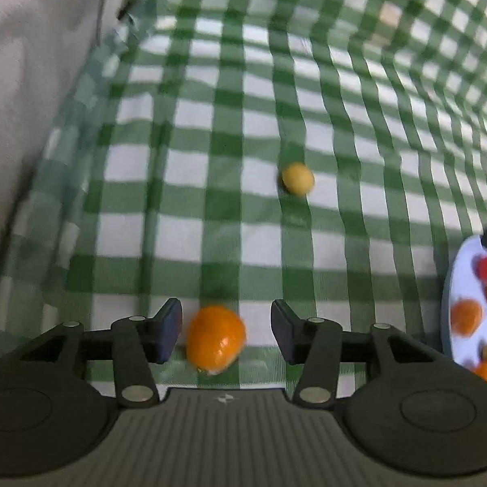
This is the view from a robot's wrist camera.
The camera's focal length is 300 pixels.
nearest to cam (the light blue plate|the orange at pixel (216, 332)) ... the orange
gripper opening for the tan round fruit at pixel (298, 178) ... 27mm
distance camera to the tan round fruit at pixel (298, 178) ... 234mm
